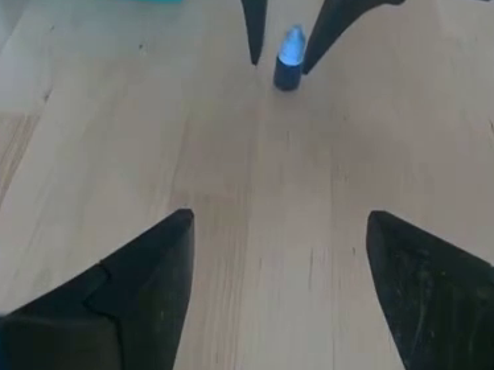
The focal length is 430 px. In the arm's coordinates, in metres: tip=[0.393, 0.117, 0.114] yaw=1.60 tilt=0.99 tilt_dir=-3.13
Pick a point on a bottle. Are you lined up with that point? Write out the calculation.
Bottle: at (289, 57)
Where the gripper would land, going straight down: (255, 351)
Gap right in the image ≈ 0.023 m
Gap up in the image ≈ 0.172 m
Image right, in the arm's axes = (cos(yaw), sin(yaw)) = (cos(1.60), sin(1.60)) = (-0.029, 1.000)
Image up, in the arm's axes = (-sin(yaw), cos(yaw)) = (-1.000, -0.029)
Move = gap right × image right + gap up × image up = 0.023 × (-0.029, 1.000) + 0.172 × (-1.000, -0.029) = (-0.173, 0.018) m
New position = tip + move = (0.393, 0.117) + (-0.173, 0.018) = (0.220, 0.135) m
Distance to move = √((-0.173)² + 0.018²) = 0.174 m
Lined up (within 0.02 m)? 0.174 ≥ 0.02, so no
